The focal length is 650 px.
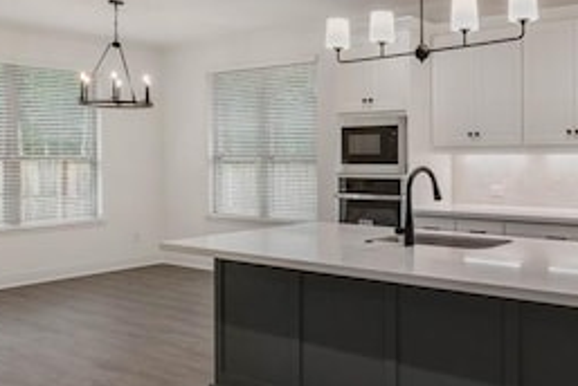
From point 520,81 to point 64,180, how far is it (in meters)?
5.33

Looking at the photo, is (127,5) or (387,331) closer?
(387,331)

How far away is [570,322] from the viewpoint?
2223 mm

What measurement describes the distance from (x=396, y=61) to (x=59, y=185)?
4346 mm

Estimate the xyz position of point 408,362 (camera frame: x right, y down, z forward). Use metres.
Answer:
(0.52, 0.73, 2.77)

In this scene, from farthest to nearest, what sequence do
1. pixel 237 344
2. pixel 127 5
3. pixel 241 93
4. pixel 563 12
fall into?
pixel 241 93 → pixel 127 5 → pixel 563 12 → pixel 237 344

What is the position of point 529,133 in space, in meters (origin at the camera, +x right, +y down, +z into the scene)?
(1.81, -0.45, 4.63)

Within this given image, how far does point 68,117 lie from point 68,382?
4325mm

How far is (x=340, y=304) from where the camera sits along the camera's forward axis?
3.03m

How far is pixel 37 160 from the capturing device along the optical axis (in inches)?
304

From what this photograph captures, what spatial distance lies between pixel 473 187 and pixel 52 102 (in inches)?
189

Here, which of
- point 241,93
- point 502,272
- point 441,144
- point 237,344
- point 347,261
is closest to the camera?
point 502,272

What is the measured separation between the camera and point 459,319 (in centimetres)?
257

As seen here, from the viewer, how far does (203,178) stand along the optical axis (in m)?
8.09

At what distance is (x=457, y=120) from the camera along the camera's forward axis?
5.10 m

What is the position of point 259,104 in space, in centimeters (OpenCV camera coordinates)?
(-27, -99, 740)

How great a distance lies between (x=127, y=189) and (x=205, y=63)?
1783 millimetres

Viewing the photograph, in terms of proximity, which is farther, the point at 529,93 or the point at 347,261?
the point at 529,93

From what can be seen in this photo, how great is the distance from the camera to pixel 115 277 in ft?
25.6

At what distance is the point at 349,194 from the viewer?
5.72m

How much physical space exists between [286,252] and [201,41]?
17.9 feet

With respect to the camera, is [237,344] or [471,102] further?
[471,102]

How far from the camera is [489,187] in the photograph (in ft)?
17.2
